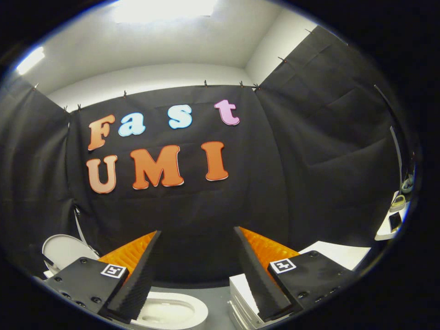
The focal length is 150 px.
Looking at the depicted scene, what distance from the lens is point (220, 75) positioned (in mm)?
2397

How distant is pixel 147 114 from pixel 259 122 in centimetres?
104.6

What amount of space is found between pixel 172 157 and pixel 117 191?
56.8cm

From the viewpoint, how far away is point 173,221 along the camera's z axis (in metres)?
1.01

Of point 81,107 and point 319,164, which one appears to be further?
point 81,107

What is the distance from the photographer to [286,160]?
1219 millimetres

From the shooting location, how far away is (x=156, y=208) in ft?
3.31

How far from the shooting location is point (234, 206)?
3.571 feet

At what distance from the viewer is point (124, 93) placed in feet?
4.10

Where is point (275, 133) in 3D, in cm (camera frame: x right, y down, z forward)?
(53.0, -34.0, 133.6)

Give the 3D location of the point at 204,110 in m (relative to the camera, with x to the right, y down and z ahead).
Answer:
(-0.126, -0.577, 1.290)

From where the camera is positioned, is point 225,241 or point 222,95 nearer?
point 225,241

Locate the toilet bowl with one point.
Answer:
[169,312]

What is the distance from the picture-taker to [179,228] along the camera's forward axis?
1002 millimetres

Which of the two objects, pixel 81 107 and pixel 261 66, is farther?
pixel 261 66

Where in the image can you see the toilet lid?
(61, 249)

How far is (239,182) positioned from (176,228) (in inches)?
24.40

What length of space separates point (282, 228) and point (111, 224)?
146.1cm

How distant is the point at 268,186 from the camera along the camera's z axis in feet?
3.79
